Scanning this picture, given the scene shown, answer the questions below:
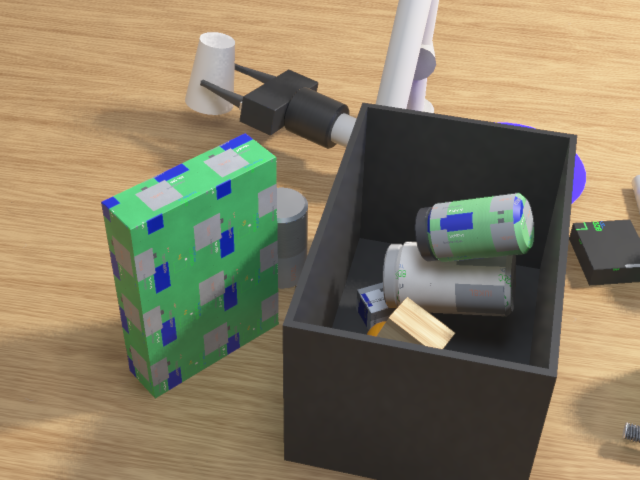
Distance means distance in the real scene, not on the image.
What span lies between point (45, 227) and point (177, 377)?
34.4 cm

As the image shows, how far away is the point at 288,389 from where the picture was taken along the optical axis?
1034 millimetres

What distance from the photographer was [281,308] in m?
1.29

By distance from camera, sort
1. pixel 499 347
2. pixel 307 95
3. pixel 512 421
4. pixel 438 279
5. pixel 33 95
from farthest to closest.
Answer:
pixel 33 95, pixel 307 95, pixel 499 347, pixel 438 279, pixel 512 421

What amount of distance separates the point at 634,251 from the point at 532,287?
0.14 meters

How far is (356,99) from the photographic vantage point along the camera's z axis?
5.339 feet

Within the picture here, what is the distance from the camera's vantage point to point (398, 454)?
1064 millimetres

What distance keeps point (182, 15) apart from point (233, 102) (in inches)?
16.89

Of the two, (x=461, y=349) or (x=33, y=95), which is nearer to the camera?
(x=461, y=349)

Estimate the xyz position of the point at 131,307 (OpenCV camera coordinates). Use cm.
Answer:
(-20.4, 7.3, 109.9)

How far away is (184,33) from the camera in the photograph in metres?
1.76

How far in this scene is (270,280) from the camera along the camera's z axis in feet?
3.95

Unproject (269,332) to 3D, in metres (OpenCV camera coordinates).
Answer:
(-0.063, 0.115, 1.258)

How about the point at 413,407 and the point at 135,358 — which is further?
the point at 135,358

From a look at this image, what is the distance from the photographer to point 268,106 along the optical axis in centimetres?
141.2

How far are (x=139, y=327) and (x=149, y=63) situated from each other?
0.71 metres

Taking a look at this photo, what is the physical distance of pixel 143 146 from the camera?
1.53 m
